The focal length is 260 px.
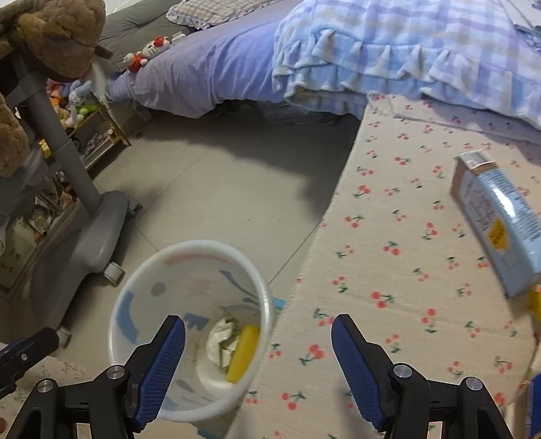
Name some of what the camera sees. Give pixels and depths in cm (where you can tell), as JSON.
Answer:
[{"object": "yellow sponge", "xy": [245, 353], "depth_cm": 31.7}, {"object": "cherry-print table", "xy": [408, 250], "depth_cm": 19.6}, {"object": "white bin", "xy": [189, 250], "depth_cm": 27.9}, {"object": "crumpled white tissue", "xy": [221, 338], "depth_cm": 33.5}, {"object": "checked blanket", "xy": [429, 44]}, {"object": "blue carton", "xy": [502, 224]}]

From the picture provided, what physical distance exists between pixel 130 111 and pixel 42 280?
4.082ft

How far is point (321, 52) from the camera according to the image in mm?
345

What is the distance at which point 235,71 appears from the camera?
24.92 inches

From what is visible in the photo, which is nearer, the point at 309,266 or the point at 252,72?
the point at 309,266

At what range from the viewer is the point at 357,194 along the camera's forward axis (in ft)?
0.81

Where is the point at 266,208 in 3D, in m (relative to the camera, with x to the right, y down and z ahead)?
(-0.010, -0.029, 0.713)

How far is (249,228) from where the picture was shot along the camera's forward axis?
2.257ft

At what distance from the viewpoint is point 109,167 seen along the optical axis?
1.33 m

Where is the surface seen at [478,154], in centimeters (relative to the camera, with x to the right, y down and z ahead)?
(17.9, -6.2, 17.2)

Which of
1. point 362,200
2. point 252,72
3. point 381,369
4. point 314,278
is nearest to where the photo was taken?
point 381,369

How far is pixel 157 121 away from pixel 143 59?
0.55 meters

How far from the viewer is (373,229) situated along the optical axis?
21.8 centimetres

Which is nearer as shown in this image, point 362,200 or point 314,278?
point 314,278

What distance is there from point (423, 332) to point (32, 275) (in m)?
1.29

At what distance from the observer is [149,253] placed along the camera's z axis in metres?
0.75

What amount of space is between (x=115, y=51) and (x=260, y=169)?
1136mm

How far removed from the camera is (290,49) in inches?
15.92
